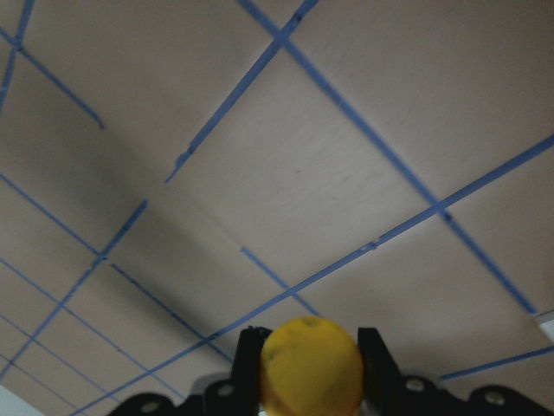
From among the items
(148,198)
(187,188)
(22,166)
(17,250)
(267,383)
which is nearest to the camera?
(267,383)

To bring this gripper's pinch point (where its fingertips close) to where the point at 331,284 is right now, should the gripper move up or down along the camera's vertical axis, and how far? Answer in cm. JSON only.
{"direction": "down", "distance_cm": 4.7}

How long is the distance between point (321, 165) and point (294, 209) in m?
0.075

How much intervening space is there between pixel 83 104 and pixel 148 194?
14.0cm

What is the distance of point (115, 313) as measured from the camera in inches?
30.78

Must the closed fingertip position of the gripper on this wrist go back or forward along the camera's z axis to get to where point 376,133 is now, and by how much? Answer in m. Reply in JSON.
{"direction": "forward", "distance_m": 0.249}

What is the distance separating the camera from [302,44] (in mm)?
381

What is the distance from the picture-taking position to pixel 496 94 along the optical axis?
1.160 ft

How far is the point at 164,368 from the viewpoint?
85.0 cm

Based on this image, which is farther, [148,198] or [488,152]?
[148,198]

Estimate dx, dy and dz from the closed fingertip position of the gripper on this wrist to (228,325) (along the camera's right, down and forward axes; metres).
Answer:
(-0.098, 0.142, 0.527)

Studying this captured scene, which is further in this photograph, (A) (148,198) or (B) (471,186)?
(A) (148,198)

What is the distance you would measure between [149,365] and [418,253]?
2.139 feet

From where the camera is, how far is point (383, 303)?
54.3 centimetres

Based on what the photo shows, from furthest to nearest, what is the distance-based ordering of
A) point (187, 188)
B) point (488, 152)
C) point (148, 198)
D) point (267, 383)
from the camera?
point (148, 198) > point (187, 188) > point (488, 152) > point (267, 383)

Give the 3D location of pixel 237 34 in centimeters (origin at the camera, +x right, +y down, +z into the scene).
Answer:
(-4.0, -17.0, 39.5)

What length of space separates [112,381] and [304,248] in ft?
2.373

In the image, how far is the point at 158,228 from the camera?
597 millimetres

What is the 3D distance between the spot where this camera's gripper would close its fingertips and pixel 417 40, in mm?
297

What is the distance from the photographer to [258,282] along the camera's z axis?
59.8 centimetres

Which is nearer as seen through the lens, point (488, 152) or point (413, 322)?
point (488, 152)

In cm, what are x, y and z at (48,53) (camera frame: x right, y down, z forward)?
(-27.5, -18.4, 47.7)

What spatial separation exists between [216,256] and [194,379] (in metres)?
0.382

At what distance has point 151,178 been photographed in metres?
0.541

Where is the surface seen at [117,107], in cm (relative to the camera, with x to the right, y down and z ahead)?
(-19.7, -12.3, 49.1)

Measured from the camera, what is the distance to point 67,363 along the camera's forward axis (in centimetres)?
100.1

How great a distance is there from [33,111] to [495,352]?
27.35 inches
